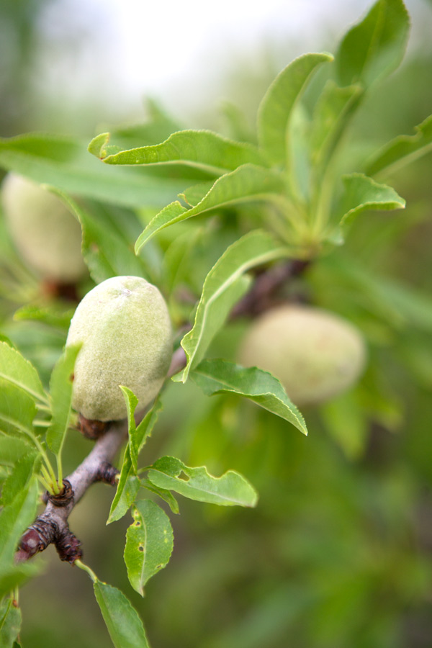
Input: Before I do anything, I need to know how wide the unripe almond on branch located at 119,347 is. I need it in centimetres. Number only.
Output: 2.5
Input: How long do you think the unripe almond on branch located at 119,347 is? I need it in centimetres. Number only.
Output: 3.5
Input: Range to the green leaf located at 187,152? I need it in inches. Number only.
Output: 7.7
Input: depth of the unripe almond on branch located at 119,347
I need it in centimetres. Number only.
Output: 17.4
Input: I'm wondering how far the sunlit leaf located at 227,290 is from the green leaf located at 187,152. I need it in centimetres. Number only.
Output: 3.8
